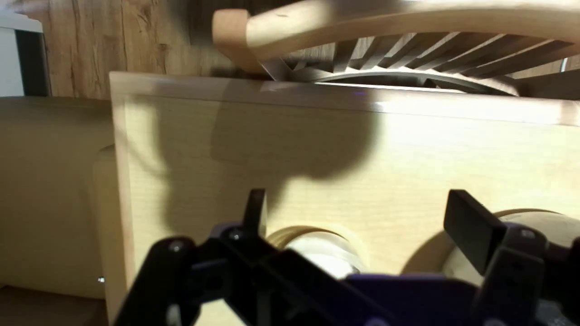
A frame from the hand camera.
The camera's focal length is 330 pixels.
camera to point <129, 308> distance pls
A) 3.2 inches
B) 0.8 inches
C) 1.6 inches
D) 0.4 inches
A) 3.2 inches
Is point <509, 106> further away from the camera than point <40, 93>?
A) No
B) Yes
A) No
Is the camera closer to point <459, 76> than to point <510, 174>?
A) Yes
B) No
B) No
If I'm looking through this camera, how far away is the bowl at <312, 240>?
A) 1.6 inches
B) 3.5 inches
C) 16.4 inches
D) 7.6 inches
C) 16.4 inches
